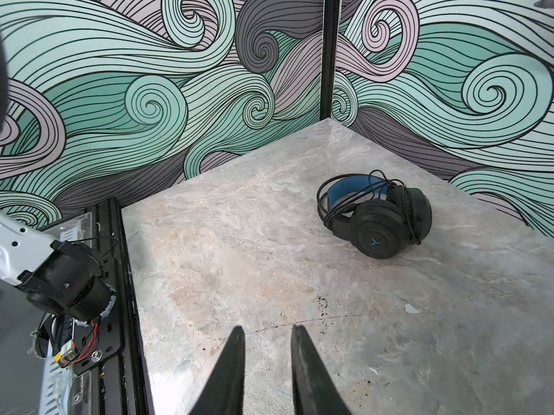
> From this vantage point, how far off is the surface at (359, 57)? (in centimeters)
67.6 centimeters
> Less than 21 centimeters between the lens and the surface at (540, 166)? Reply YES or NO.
NO
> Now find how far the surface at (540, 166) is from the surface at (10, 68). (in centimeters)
99.4 centimeters
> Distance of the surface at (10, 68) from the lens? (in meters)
0.411 meters
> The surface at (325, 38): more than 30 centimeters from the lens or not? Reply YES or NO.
YES
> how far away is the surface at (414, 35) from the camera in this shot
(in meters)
0.536 meters
